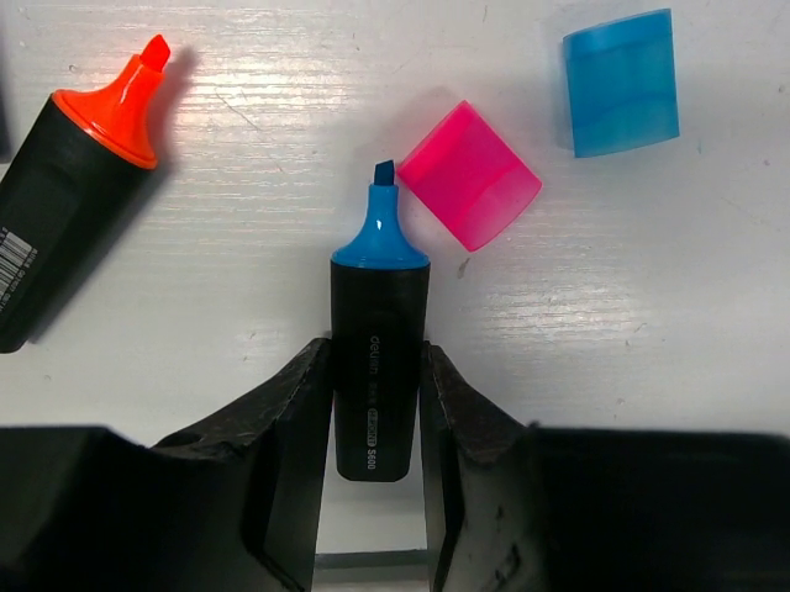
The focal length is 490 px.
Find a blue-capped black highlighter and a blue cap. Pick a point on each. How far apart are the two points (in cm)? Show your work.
Blue-capped black highlighter: pixel (379, 271), depth: about 12.6 cm
Blue cap: pixel (621, 61), depth: about 11.7 cm
Offset across the image: about 7.8 cm
Depth offset = 12.6 - 11.7 = 0.9 cm
Total distance = sqrt(offset across the image^2 + depth offset^2) = sqrt(7.8^2 + 0.9^2) = 7.9 cm
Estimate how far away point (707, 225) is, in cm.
14.2
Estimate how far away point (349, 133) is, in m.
0.129
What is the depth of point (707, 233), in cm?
14.2
